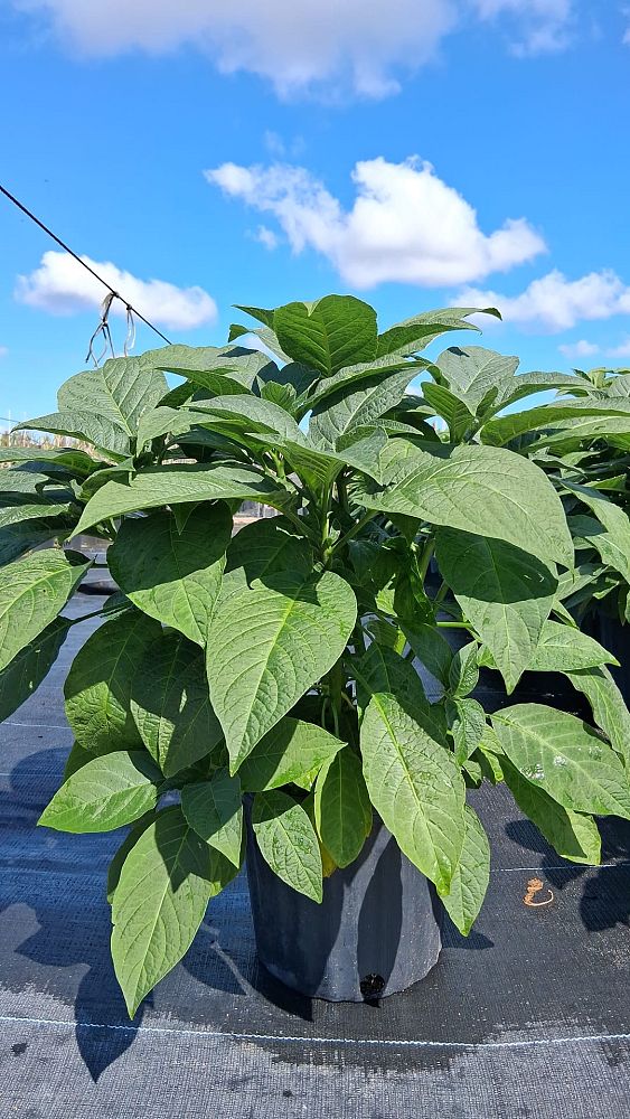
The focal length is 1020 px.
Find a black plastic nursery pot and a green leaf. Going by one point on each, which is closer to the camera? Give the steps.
Black plastic nursery pot: pixel (347, 925), depth ≈ 139.0 cm
Green leaf: pixel (472, 495), depth ≈ 100.4 cm
Comparison: 100.4 < 139.0
Closer to the camera: green leaf
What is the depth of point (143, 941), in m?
1.149
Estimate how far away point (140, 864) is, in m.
1.200
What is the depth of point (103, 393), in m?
1.345
